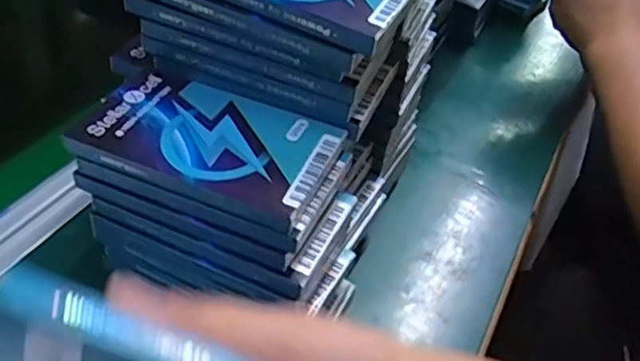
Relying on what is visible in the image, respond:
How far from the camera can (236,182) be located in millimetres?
321

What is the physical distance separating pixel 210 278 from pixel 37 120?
0.66 m

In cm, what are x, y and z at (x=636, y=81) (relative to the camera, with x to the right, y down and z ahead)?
(26.2, -8.2, 52.5)

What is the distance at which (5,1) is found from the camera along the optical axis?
83.1 cm

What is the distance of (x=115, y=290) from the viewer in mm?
211

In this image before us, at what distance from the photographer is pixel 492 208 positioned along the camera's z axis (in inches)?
21.11

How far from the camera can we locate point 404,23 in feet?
1.36

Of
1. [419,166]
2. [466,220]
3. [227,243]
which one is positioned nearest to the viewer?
[227,243]

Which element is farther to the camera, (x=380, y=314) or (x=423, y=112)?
(x=423, y=112)

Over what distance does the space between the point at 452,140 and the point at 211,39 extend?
1.022ft

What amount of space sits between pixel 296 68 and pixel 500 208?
0.27 meters

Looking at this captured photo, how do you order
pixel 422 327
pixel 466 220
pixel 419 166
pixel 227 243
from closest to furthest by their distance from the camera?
pixel 227 243 < pixel 422 327 < pixel 466 220 < pixel 419 166

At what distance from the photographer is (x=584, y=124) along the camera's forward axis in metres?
0.74

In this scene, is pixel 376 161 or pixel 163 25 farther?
pixel 376 161

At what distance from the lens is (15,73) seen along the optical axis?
2.856 ft

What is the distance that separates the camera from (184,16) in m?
0.35

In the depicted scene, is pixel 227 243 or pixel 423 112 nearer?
pixel 227 243

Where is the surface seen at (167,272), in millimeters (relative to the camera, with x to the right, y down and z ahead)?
(-89, 54, 372)

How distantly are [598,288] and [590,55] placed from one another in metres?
0.26

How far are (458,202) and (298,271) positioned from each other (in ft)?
0.77

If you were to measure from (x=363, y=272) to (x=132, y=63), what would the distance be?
0.21 m

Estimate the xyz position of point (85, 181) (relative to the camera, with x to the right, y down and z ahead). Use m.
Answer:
(-0.131, 0.001, 0.355)

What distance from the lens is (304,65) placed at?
1.120 feet
